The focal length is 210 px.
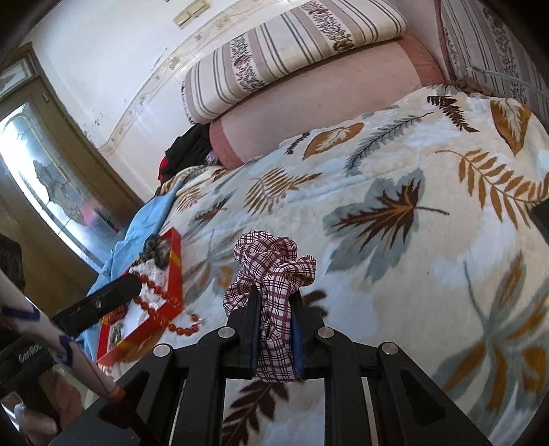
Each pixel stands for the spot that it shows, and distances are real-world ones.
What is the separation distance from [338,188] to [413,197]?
111mm

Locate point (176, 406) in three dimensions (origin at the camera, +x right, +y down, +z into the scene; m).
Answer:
(-0.034, 0.061, 0.053)

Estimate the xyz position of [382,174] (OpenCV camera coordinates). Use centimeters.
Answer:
(15.2, -8.5, 25.0)

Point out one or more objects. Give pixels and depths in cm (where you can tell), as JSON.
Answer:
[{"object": "red-rimmed tray", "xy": [173, 274], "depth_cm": 32.3}, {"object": "glass-panelled door", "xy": [41, 165]}, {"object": "maroon checked scrunchie", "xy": [274, 260], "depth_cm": 11.9}]

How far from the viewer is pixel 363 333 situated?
0.14m

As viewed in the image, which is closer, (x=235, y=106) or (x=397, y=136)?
(x=397, y=136)

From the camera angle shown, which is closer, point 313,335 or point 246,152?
point 313,335

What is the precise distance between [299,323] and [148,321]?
27.4 cm

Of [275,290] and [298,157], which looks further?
[298,157]

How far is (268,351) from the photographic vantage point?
9.3 centimetres

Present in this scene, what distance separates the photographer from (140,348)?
0.856ft

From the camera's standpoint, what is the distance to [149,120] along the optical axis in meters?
0.89

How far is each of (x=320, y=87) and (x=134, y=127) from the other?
1.08m

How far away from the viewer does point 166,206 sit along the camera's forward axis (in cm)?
67.7

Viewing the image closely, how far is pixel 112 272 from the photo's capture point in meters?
0.52

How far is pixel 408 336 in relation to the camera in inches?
4.57

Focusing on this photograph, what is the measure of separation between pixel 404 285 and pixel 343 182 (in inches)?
7.24

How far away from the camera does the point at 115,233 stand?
3.510 feet
